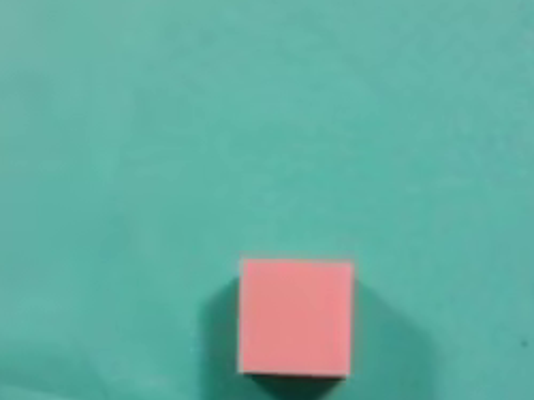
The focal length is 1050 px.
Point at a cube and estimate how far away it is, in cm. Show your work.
Position in the image: (297, 313)
Endpoints: (294, 374), (297, 261)
Apparent size = √((297 - 294)² + (374 - 261)²) = 113 px
Real size ≈ 3.6 cm
Distance from the camera = focal length × real size / apparent size = 1050 × 3.6 / 113 = 33.5 cm
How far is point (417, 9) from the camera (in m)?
0.376
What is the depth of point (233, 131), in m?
0.375
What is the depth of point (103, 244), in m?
0.373
